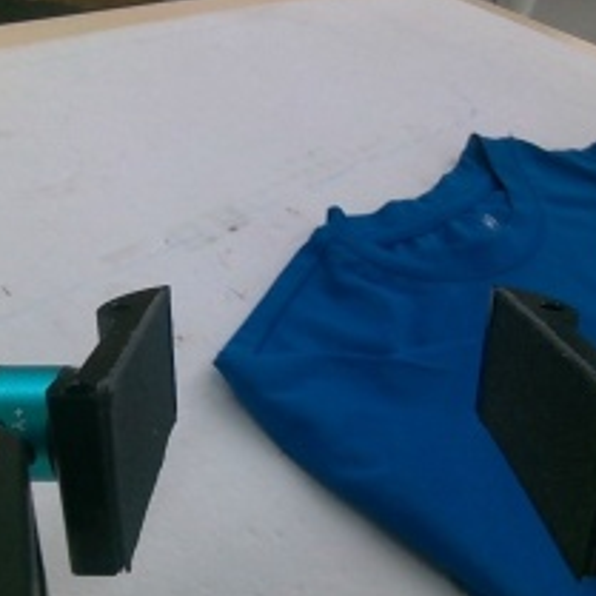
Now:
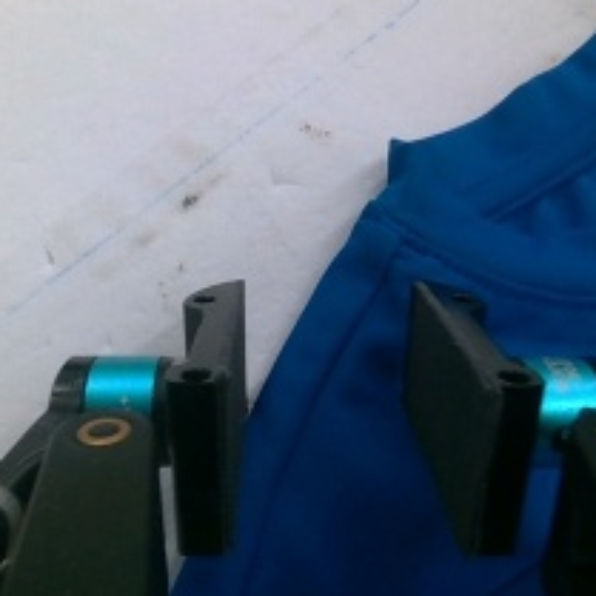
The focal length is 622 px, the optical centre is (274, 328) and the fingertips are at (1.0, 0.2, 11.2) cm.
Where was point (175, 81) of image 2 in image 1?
[226, 186]
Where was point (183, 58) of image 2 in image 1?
[231, 178]
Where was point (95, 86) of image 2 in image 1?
[188, 183]
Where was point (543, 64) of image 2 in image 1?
[403, 198]
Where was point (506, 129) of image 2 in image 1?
[384, 217]
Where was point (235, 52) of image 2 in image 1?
[256, 179]
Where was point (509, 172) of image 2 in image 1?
[385, 230]
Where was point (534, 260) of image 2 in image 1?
[393, 258]
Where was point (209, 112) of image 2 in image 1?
[243, 199]
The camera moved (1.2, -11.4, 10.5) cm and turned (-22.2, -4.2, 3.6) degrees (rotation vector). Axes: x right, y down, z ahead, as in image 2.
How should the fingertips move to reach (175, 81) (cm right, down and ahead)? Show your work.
Match in image 1: (226, 186)
Lens distortion: small
Corrected for the turn = (226, 186) rotated by (22.2, 4.2, -3.6) degrees = (248, -104)
Shift in y = -104 - 81 = -185 px
Pixels from centre = -104 - 328 = -432 px
Depth = (focal length · move down - pixels from centre · move ahead) / shift = (622 · (-11.4) - (-432) · 10.5) / (-185) = (-7090.8 - (-4536)) / (-185) = -2554.8 / (-185) = 13.8 cm
Right of the camera = (x - centre x) · depth / focal length = (175 - 274) · 13.8 / 622 = -2.2 cm
Down from the camera = (y - centre y) · depth / focal length = (81 - 328) · 13.8 / 622 = -5.5 cm
Offset = (right, down, depth) - fingertips = (-2.2, -5.5, 13.8) - (1.0, 0.2, 11.2) = (-3.2, -5.7, 2.6) cm
Would the fingertips close on that exact spot? no
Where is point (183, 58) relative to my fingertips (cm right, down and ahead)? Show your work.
Match in image 1: (231, 178)
Lens distortion: small
Corrected for the turn = (231, 178) rotated by (22.2, 4.2, -3.6) degrees = (254, -116)
Shift in y = -116 - 58 = -174 px
Pixels from centre = -116 - 328 = -444 px
Depth = (focal length · move down - pixels from centre · move ahead) / shift = (622 · (-11.4) - (-444) · 10.5) / (-174) = (-7090.8 - (-4662)) / (-174) = -2428.8 / (-174) = 14.0 cm
Right of the camera = (x - centre x) · depth / focal length = (183 - 274) · 14.0 / 622 = -2.0 cm
Down from the camera = (y - centre y) · depth / focal length = (58 - 328) · 14.0 / 622 = -6.1 cm
Offset = (right, down, depth) - fingertips = (-2.0, -6.1, 14.0) - (1.0, 0.2, 11.2) = (-3.0, -6.3, 2.8) cm
Would the fingertips close on that exact spot? no
